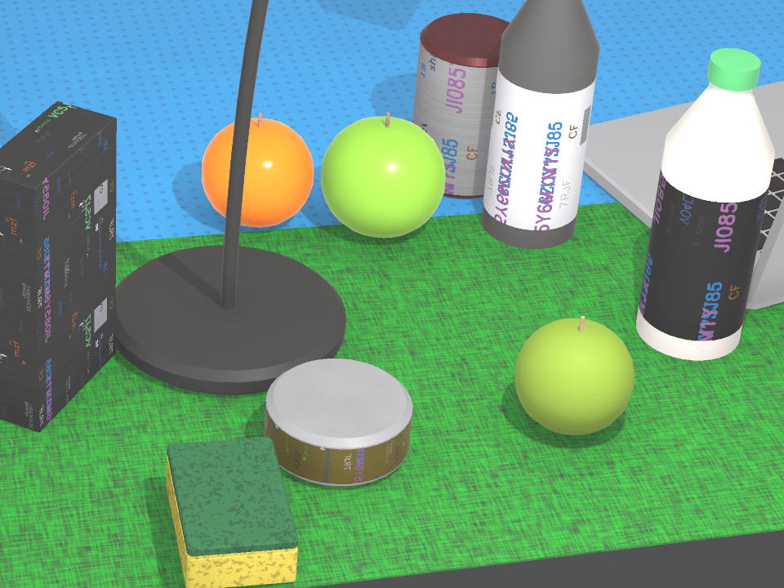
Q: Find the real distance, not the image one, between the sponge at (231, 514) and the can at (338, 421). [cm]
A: ~10 cm
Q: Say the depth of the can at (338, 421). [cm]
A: ~129 cm
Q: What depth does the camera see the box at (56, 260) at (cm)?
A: ~127 cm
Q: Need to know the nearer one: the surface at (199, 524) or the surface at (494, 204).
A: the surface at (199, 524)
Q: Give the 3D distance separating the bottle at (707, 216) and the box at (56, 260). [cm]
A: ~39 cm
